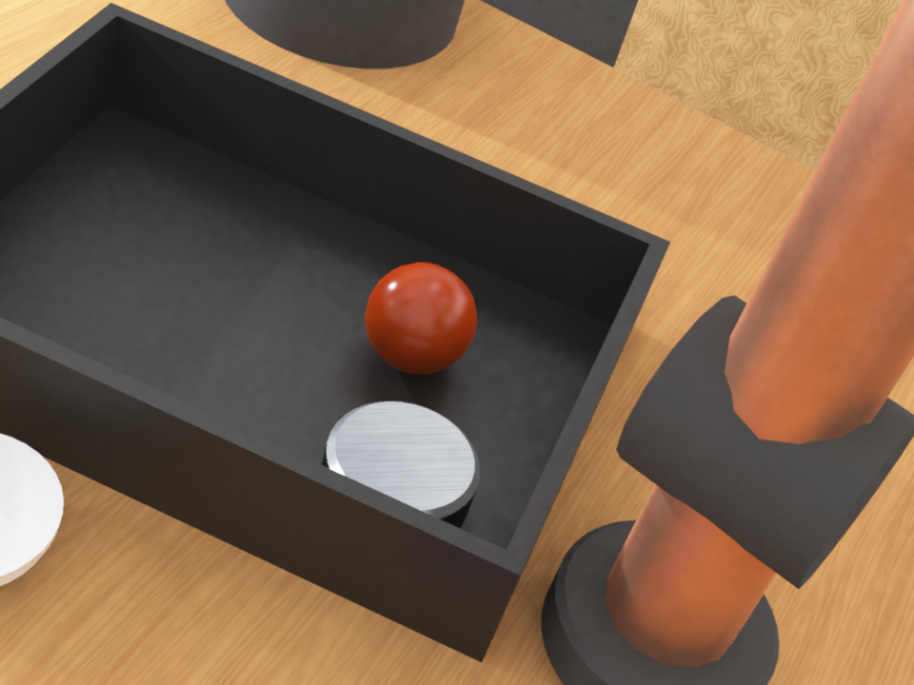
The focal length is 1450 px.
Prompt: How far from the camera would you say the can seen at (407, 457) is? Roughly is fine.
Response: Depth: 0.78 m.

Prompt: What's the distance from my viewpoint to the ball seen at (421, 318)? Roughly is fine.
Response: Around 0.83 m.

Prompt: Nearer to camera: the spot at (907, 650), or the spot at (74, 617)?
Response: The spot at (74, 617) sits closer.

